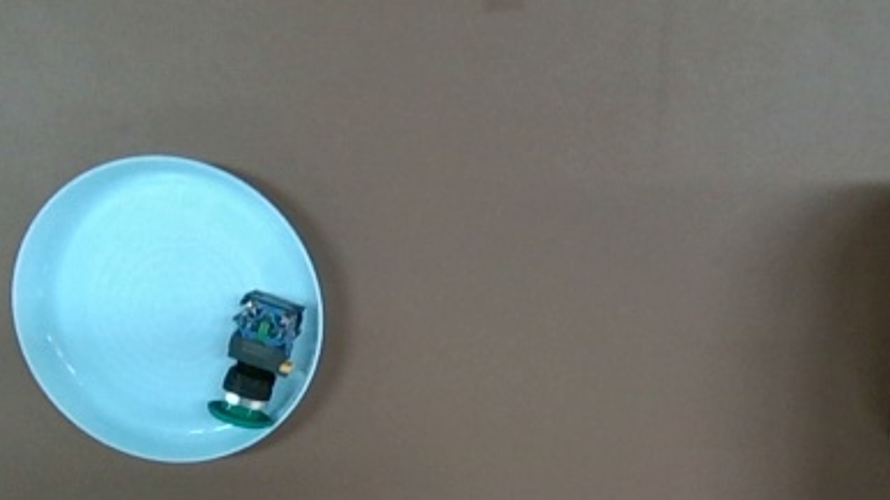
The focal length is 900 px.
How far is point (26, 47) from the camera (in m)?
0.517
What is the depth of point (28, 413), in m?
0.567
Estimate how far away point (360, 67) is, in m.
0.521
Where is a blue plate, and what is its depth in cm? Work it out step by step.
Pixel: (139, 259)
Edge pixels: (14, 309), (321, 309)
Size in the image = 321 - 14 = 307 px
True size ≈ 18.4 cm
Distance from the camera = focal length × true size / size in the image = 900 × 18.4 / 307 = 53.9 cm
